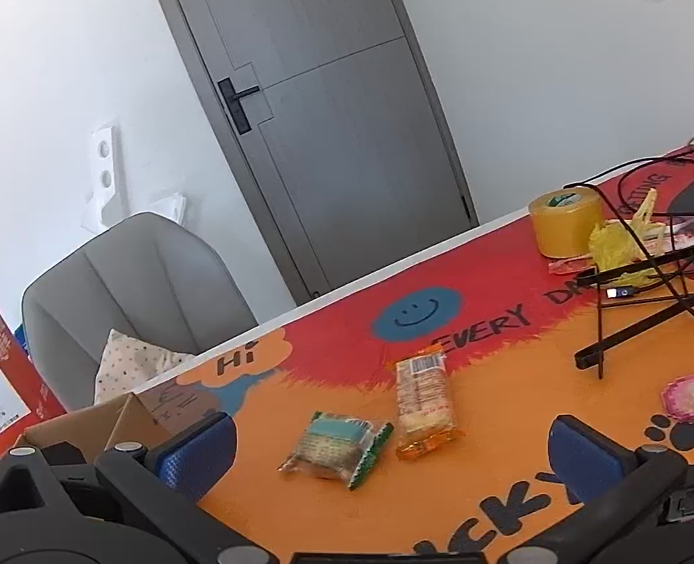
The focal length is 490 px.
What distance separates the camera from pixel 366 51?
5.890 feet

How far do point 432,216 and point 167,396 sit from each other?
5.561 feet

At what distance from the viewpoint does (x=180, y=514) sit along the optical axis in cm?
6.7

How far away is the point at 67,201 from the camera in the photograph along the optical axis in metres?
1.783

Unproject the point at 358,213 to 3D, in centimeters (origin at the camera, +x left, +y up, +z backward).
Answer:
(-4.6, 28.3, -203.2)

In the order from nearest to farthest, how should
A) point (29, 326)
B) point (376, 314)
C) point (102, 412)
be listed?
point (102, 412) → point (376, 314) → point (29, 326)

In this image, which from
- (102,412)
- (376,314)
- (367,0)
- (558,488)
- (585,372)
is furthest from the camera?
(367,0)

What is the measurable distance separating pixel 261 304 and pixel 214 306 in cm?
108.1

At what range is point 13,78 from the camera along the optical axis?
1.556m

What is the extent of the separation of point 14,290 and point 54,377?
1.404 m

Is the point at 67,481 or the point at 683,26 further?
the point at 683,26

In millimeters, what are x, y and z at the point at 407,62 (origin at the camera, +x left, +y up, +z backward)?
(-231, 883, -1834)

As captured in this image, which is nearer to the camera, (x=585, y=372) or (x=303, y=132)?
(x=585, y=372)

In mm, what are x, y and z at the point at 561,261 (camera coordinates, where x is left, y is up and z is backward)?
(-214, 22, -459)

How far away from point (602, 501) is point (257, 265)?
2009mm

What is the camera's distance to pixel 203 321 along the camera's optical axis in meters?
1.024

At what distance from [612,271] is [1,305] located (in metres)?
2.338

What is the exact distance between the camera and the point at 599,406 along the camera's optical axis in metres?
0.289

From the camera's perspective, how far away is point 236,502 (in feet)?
1.142

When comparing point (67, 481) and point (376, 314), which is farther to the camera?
point (376, 314)

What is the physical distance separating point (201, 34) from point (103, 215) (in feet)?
2.577

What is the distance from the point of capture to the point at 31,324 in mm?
839

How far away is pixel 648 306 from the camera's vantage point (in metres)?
0.345
